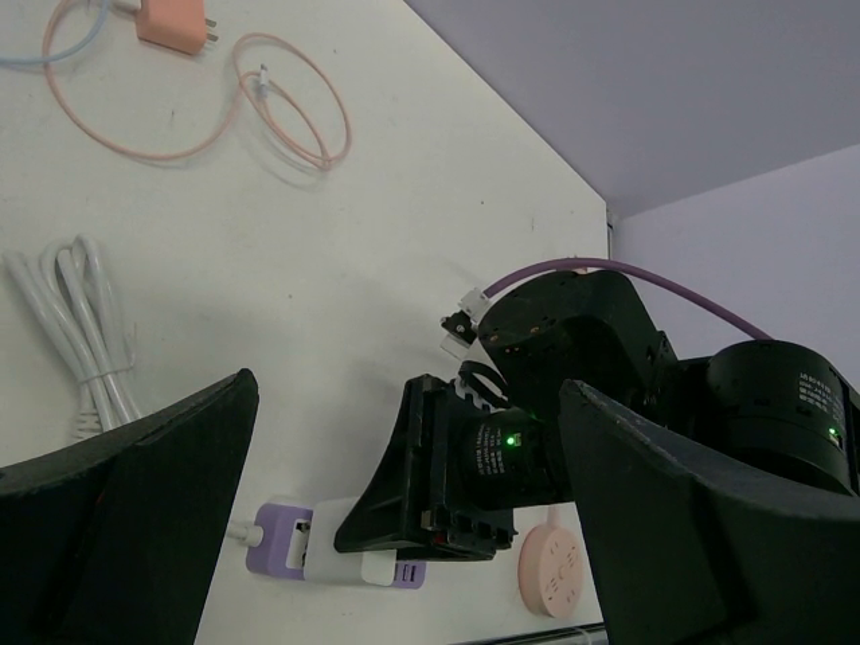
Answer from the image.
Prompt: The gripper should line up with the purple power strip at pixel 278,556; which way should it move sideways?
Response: left

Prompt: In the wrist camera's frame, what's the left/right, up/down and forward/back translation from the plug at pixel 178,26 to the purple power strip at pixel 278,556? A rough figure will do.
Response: right 79 millimeters, then down 383 millimeters, then back 15 millimeters

